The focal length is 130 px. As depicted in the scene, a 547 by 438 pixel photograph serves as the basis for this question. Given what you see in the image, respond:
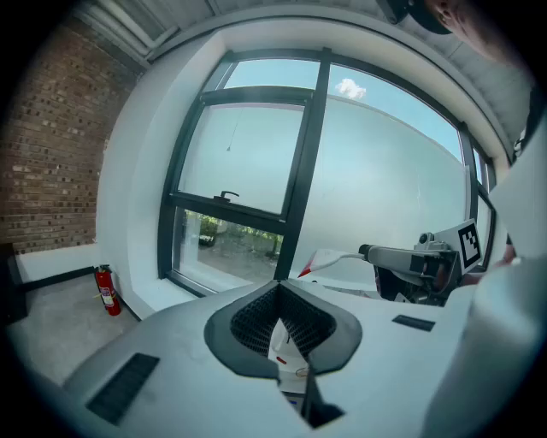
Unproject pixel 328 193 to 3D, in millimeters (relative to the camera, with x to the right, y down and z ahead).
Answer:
(296, -138, 674)

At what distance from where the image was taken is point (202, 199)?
0.76 m

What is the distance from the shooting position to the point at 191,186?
2.764 feet

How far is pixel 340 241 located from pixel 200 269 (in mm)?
1023

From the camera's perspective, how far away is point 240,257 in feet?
2.75

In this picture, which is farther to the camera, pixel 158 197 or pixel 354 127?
pixel 158 197

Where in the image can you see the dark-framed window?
(303, 162)

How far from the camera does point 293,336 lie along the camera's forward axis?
8.3 cm

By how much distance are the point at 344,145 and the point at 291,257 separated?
0.72m

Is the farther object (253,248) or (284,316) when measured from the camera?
(253,248)

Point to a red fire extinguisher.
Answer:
(106, 288)

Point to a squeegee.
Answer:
[329,259]

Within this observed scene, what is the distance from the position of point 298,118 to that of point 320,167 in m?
0.38

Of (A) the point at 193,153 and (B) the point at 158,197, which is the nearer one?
(B) the point at 158,197

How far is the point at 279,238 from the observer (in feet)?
2.58

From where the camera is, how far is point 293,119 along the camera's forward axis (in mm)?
711

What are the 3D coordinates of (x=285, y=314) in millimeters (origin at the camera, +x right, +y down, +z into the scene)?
(8, 81, 94)

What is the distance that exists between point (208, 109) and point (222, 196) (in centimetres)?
78.1

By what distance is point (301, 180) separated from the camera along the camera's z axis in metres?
0.61

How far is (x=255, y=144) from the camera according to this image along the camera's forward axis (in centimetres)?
75.5
